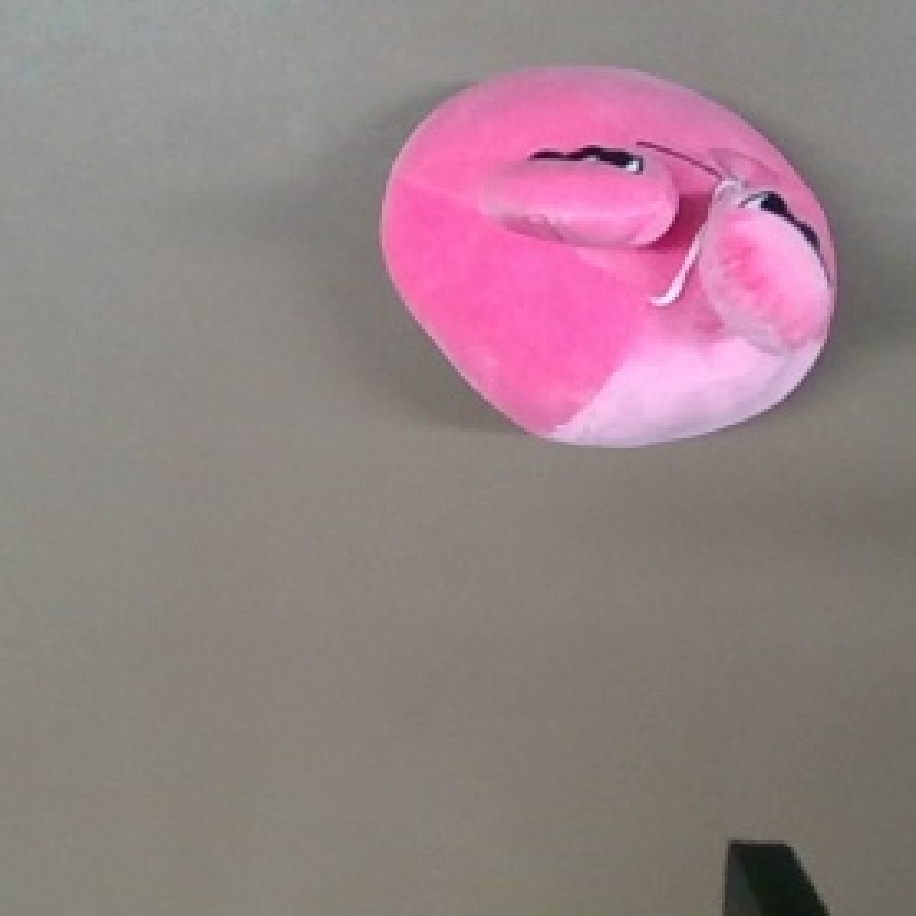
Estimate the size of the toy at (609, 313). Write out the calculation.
True size ≈ 14.2 cm
Edge pixels: (609, 70), (609, 446)
Size in the image = 446 - 70 = 376 px
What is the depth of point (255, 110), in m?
0.578
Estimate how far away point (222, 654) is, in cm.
64.5
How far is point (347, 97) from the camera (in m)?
0.573
